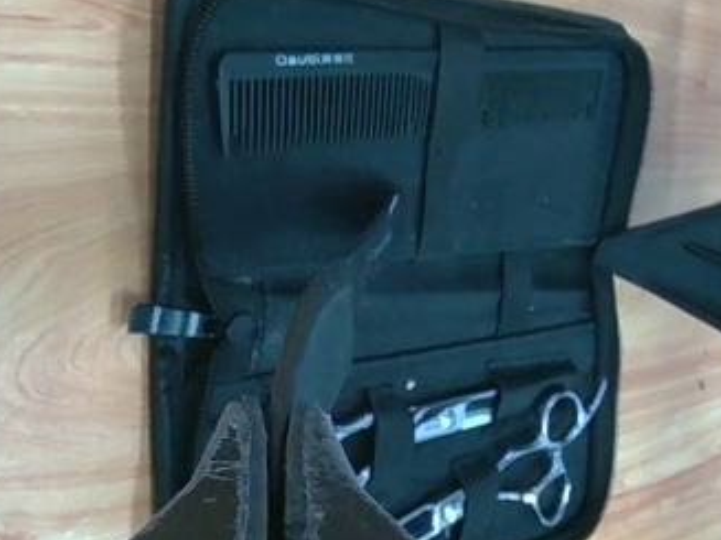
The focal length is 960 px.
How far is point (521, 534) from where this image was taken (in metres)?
0.381

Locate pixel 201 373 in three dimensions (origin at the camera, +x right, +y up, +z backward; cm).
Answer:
(-4.6, -3.0, -27.2)

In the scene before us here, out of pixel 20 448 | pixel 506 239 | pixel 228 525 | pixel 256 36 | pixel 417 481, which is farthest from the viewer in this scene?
pixel 506 239

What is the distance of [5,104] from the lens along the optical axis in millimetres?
233

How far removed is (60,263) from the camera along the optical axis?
0.247 m

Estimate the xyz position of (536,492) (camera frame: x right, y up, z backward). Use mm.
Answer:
(68, -87, -374)

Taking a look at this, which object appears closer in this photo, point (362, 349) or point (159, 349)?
point (159, 349)

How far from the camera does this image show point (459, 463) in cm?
35.2

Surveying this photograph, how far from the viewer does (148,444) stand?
0.271 m

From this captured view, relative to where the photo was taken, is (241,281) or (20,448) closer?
(20,448)

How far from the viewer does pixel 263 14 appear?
0.266 m

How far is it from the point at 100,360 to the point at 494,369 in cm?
16.1

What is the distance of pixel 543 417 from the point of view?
1.231 ft

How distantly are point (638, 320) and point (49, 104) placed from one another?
299 mm

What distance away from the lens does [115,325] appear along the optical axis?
10.24 inches

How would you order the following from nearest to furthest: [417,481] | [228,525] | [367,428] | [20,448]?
1. [228,525]
2. [20,448]
3. [367,428]
4. [417,481]

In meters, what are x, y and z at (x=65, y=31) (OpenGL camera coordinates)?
(-0.076, 0.061, -0.242)

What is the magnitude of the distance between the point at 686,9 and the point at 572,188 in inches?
4.98

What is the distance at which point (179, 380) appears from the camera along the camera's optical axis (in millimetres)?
268

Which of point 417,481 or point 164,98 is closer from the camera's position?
point 164,98

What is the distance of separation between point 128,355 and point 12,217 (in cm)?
5.2

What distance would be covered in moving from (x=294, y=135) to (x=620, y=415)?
241 mm

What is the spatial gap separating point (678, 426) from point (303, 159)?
0.945 feet
